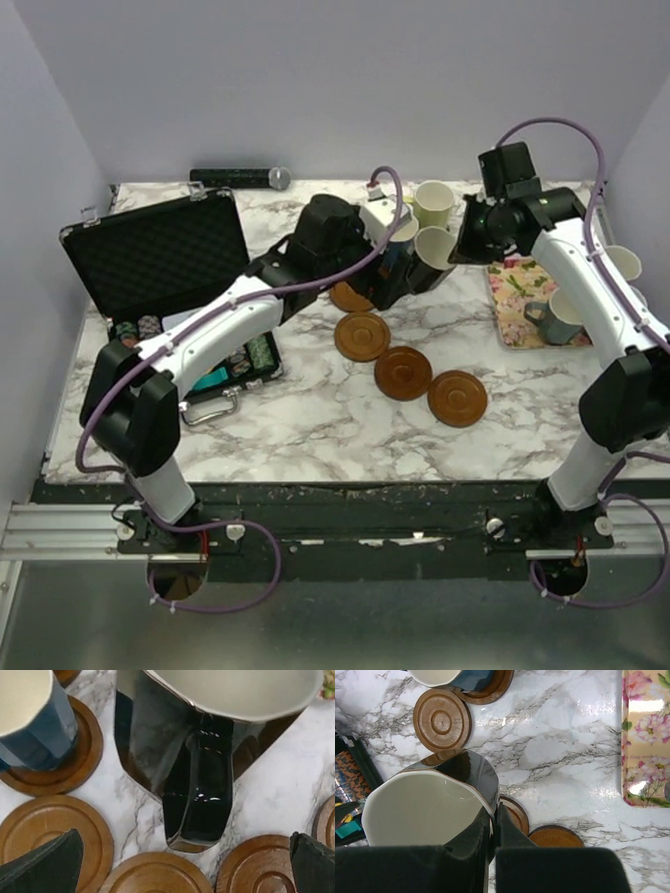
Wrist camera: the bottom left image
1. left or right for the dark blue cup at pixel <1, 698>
Left
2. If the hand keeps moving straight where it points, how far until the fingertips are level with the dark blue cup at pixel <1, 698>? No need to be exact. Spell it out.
Fourteen centimetres
